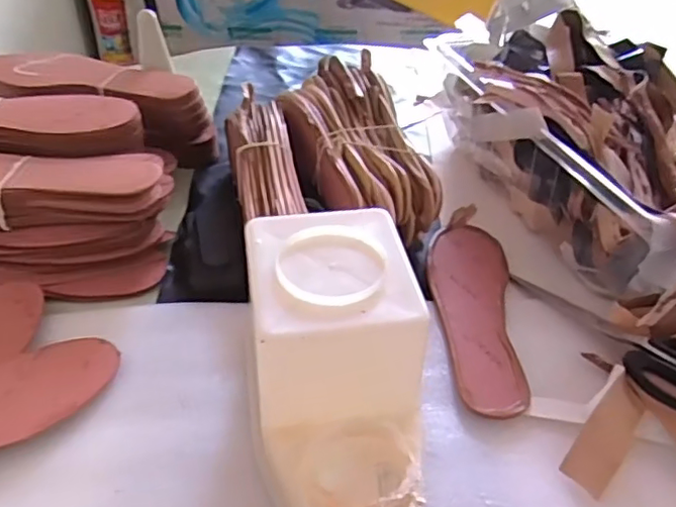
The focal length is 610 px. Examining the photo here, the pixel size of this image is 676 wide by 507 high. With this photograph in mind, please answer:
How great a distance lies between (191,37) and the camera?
1.09m

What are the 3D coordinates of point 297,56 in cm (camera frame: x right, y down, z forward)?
(-5.9, -29.1, 89.8)

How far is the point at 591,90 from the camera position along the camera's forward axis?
24.21 inches

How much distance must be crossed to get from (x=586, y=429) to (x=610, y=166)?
0.775ft

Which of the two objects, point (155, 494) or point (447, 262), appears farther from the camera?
point (447, 262)

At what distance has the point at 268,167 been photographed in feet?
1.79

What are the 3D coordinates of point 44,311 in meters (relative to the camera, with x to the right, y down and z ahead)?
(-0.228, 0.045, 0.484)

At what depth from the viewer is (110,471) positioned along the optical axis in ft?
1.26

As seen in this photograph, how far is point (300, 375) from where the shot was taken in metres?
0.33

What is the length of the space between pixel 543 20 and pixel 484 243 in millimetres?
303

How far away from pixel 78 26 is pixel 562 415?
1.03m

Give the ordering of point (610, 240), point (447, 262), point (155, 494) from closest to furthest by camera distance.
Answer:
point (155, 494), point (610, 240), point (447, 262)

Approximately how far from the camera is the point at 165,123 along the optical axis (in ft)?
2.06

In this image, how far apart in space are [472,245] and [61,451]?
1.219ft

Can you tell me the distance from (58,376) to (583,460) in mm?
360

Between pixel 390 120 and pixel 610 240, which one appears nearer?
pixel 610 240

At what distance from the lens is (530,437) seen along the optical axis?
0.40 metres

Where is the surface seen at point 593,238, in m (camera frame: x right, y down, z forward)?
(0.217, -0.012, 0.508)

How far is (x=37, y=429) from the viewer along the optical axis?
40.5 cm

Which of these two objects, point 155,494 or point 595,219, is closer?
point 155,494

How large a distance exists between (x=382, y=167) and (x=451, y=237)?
10.1 centimetres

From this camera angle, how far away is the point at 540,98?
21.50 inches

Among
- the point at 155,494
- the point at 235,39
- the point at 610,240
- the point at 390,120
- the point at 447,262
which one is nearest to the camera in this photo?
the point at 155,494
